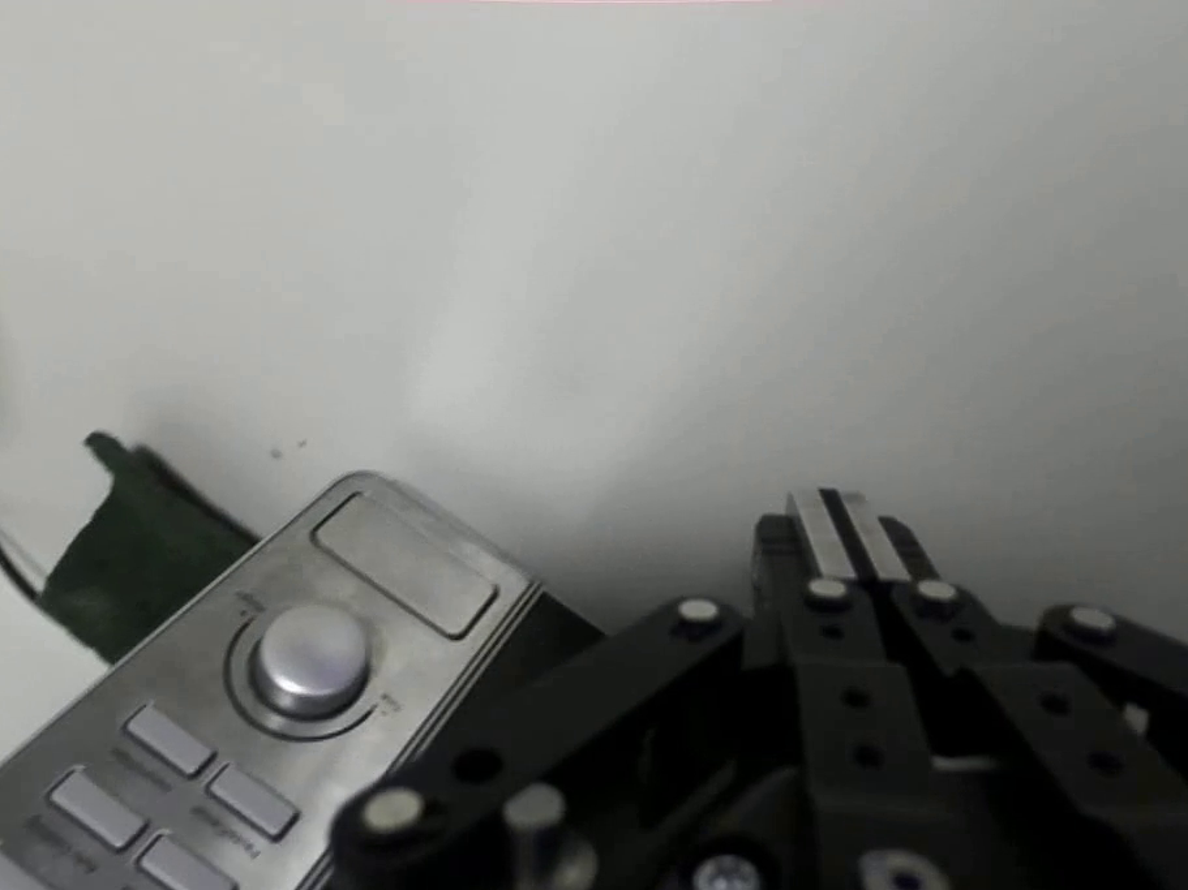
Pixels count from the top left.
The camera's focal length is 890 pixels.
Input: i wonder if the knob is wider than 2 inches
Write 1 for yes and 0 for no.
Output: 0
